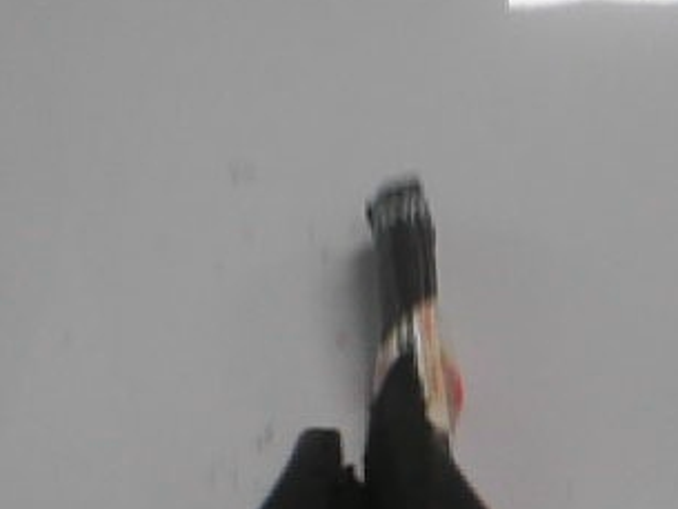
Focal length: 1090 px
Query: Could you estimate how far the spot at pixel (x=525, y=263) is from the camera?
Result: 394 mm.
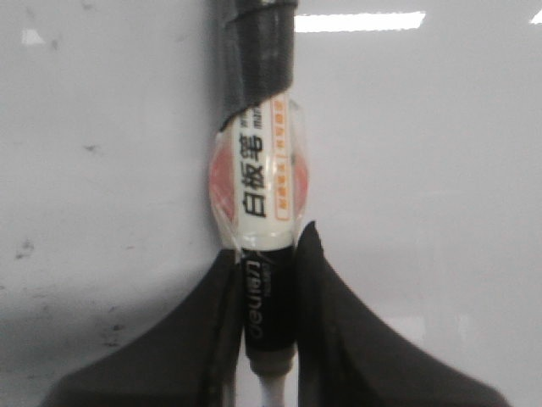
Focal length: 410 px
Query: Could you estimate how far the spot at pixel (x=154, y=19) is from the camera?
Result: 116 mm.
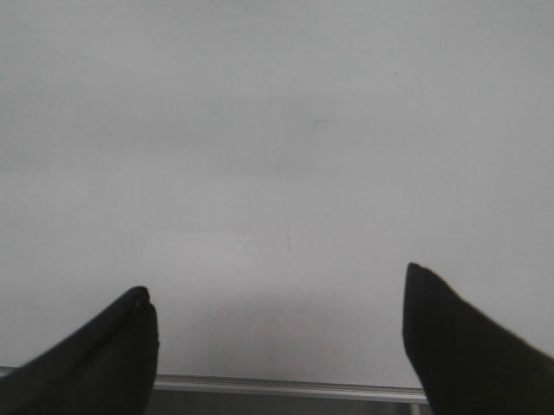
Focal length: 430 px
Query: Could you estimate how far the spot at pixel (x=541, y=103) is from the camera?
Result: 270 mm.
